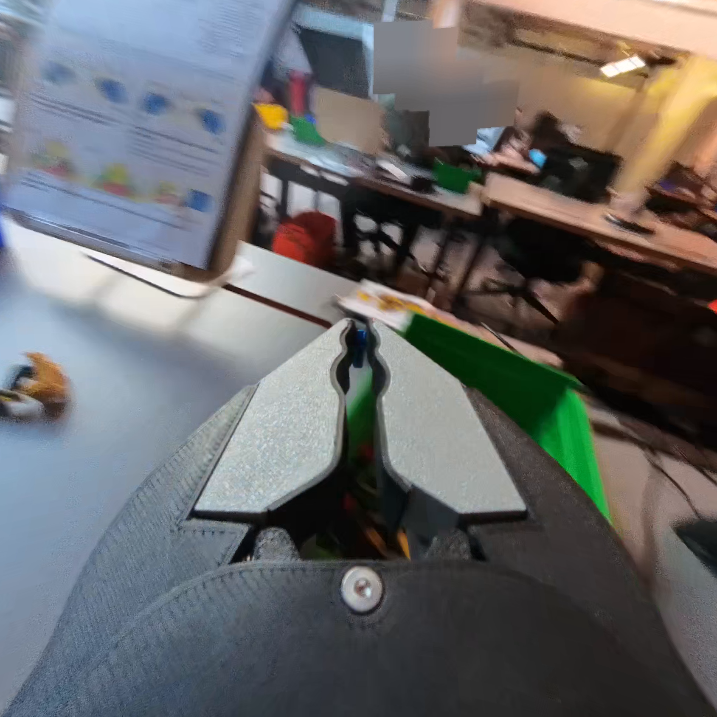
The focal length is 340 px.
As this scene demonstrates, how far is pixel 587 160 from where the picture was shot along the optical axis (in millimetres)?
1935

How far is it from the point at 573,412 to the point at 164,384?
17.56 inches

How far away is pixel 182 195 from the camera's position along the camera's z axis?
1.432 feet

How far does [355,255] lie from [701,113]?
5714 mm

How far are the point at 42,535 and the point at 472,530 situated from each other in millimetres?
335

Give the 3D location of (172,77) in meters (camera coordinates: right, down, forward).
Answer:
(-0.230, -0.349, 0.422)

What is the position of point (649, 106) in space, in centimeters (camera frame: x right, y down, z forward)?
(399.8, -345.7, 461.2)

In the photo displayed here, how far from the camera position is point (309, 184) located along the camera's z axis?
1833 millimetres

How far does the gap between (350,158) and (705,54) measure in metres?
5.844

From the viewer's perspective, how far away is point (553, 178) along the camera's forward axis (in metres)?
1.970

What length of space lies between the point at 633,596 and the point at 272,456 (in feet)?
0.220

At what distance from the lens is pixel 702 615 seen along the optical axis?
316mm

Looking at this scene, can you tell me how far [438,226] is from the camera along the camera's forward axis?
5.991ft

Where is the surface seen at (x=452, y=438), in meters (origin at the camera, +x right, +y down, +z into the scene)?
(0.022, 0.019, 0.080)

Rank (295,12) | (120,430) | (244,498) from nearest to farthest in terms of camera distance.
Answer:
1. (244,498)
2. (120,430)
3. (295,12)

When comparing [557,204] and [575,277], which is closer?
[557,204]

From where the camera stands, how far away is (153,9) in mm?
423

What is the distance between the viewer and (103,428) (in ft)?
1.085

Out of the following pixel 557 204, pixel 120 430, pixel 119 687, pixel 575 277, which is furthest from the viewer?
pixel 575 277

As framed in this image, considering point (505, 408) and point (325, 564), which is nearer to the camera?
point (325, 564)

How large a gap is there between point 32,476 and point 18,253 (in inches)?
16.19

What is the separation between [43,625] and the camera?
221 mm

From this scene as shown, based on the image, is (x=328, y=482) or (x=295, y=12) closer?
(x=328, y=482)
